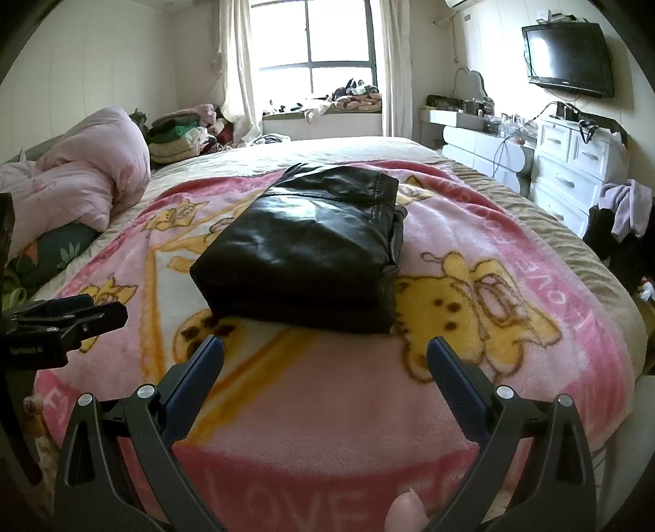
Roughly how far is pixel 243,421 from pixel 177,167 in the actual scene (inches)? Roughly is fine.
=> 72 in.
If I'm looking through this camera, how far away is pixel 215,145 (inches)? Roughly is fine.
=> 76 in.
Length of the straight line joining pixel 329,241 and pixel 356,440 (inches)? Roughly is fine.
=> 7 in.
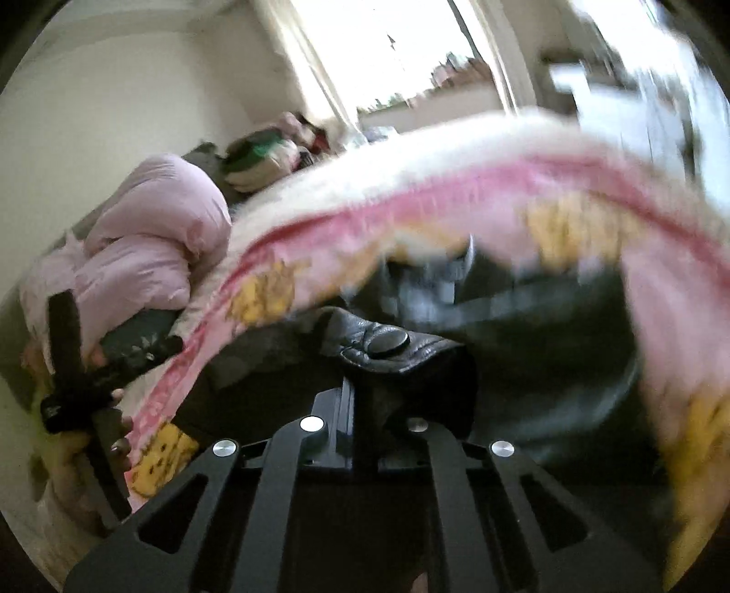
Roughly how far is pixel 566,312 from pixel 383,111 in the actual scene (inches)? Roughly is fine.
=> 108 in.
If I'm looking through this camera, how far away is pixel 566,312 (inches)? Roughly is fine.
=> 8 in.
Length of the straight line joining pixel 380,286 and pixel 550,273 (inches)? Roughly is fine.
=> 8 in.
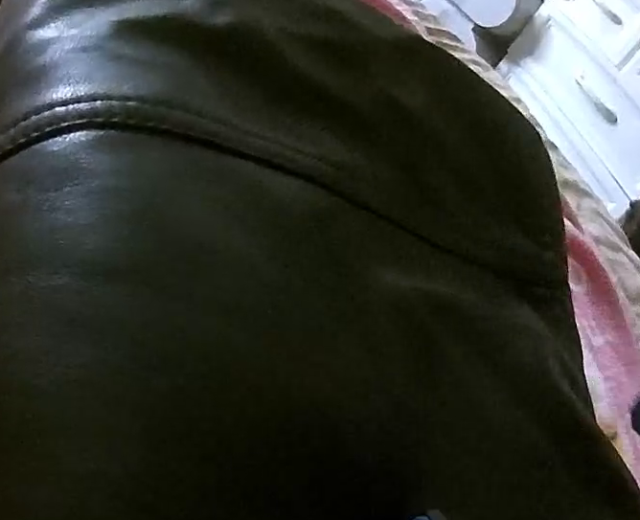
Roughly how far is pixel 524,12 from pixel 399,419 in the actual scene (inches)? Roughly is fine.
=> 61 in.
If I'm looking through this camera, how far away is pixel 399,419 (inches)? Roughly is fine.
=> 5 in.
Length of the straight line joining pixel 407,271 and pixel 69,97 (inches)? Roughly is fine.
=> 4 in.
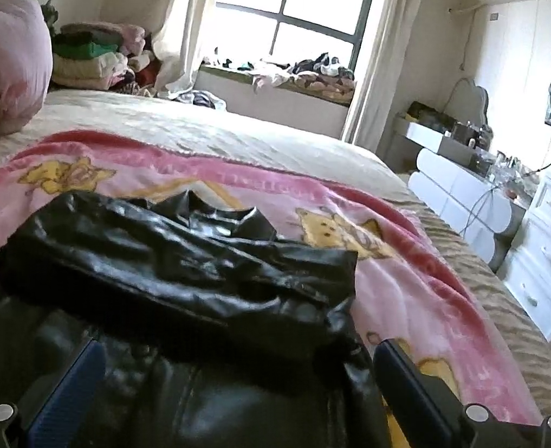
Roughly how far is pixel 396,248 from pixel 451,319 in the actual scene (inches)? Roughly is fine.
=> 8 in.
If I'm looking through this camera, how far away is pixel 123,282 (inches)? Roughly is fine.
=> 12 in.
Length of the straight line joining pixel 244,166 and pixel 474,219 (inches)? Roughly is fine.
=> 54 in.
